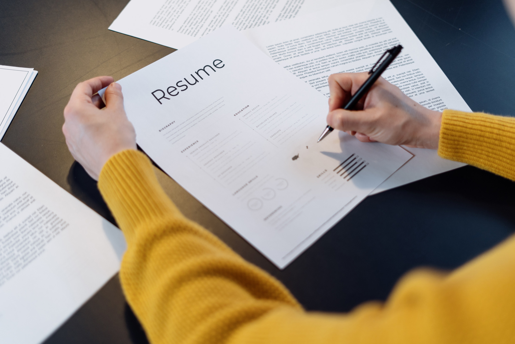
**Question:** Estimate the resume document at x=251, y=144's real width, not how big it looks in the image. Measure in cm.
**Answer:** Approx. 17.5 cm.

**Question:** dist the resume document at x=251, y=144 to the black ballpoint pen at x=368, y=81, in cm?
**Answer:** Approx. 14.4 cm.

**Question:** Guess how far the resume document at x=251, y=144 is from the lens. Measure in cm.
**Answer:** Approx. 45.0 cm.

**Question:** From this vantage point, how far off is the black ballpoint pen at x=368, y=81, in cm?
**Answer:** Approx. 43.6 cm.

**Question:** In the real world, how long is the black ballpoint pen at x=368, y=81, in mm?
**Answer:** Approx. 136 mm.

